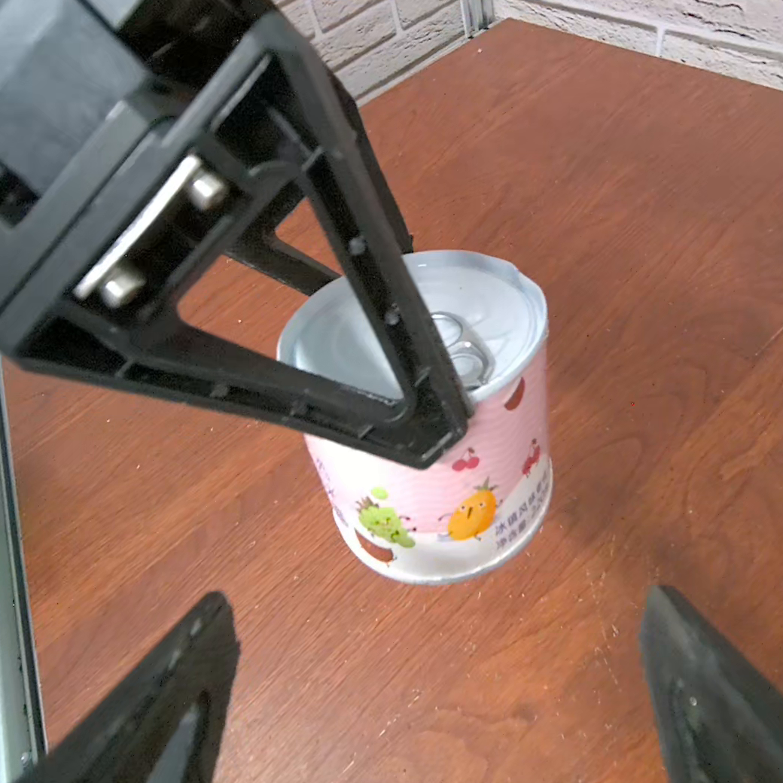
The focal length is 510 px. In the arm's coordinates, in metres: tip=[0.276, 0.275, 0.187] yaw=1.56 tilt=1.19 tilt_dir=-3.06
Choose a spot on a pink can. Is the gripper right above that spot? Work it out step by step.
Pink can: at (433, 524)
Spot straight below the gripper: (521, 716)
Offset right in the picture ~ -0.005 m
Offset up in the picture ~ 0.027 m
Picture right, in the arm's axes = (cos(yaw), sin(yaw)) = (cos(1.56), sin(1.56)) = (0.011, 1.000)
Picture up, in the arm's axes = (-sin(yaw), cos(yaw)) = (-1.000, 0.011)
Move = offset right * picture right + offset up * picture up = -0.005 * (0.011, 1.000) + 0.027 * (-1.000, 0.011) = (-0.027, -0.005) m
Target = tip + move = (0.276, 0.275) + (-0.027, -0.005) = (0.249, 0.270) m
Length of the move = sqrt((-0.027)**2 + (-0.005)**2) = 0.027 m
Lined up (within 0.02 m)? 0.027 >= 0.02, so no
